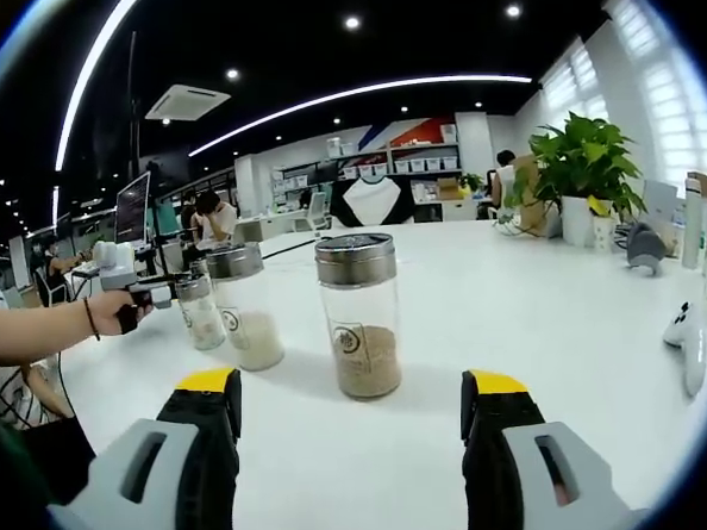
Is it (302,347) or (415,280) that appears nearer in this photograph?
(302,347)

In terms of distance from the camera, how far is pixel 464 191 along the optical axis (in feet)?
8.487

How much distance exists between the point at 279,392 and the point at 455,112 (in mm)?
5383

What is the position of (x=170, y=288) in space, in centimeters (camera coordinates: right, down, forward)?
(-27.6, 3.7, 30.7)

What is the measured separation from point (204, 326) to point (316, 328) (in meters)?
0.140

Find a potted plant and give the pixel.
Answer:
(586, 172)

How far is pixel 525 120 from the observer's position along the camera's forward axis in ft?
10.713

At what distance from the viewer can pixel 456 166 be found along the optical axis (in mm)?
4246

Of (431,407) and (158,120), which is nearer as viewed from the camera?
(431,407)

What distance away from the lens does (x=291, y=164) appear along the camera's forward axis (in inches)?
207.93

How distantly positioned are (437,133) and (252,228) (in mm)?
3912

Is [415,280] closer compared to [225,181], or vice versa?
[415,280]

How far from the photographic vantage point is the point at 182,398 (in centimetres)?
7.0

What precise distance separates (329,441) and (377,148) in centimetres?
534.9

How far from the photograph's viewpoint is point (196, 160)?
197.17 inches

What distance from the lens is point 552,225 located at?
0.552 m

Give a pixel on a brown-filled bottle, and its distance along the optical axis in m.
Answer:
[360,315], 0.159 m

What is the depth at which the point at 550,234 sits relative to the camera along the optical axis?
0.568 metres

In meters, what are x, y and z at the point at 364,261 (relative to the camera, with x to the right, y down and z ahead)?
(0.007, -0.002, 0.152)
